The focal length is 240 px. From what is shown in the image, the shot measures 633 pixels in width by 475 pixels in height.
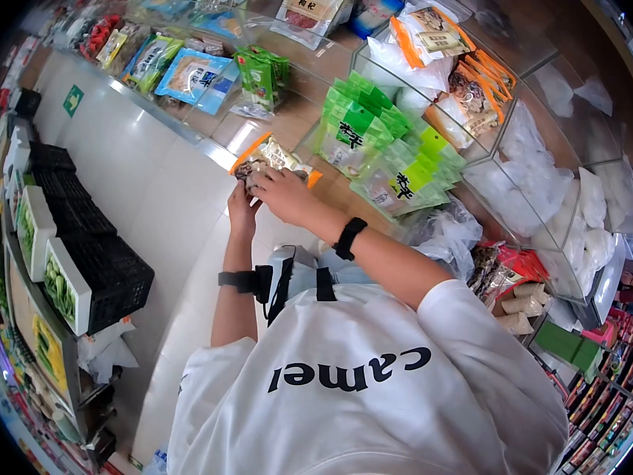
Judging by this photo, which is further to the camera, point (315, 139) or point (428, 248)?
point (315, 139)

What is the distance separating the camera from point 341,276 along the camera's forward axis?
22.82 inches

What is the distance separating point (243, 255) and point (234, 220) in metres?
0.064

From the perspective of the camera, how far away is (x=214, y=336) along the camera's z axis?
349 mm

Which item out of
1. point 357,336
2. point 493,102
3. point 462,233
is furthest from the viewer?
point 462,233

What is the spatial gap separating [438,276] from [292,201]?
242 millimetres

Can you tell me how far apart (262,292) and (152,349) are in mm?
1722

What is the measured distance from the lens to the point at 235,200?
42.6cm

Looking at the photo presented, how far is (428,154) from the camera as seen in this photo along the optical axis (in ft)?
1.418

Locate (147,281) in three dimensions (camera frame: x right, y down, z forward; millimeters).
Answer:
(-1102, 289, 1292)

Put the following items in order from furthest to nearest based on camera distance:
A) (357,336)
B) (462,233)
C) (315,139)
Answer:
(315,139) > (462,233) > (357,336)

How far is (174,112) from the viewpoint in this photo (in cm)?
62.3

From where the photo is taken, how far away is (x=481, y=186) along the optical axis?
44.4 cm

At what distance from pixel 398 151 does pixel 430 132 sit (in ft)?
0.256

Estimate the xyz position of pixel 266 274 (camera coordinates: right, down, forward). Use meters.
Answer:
(-0.092, 0.067, 0.436)

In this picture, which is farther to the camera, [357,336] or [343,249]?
[343,249]

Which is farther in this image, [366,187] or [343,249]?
[366,187]

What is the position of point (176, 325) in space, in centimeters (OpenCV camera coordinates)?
(-97.7, 61.1, 141.3)

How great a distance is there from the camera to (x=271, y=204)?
39.7 cm

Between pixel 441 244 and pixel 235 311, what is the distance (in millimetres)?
458

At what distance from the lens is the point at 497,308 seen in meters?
0.648

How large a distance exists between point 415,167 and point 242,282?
368 millimetres

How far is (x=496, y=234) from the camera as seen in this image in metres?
0.580
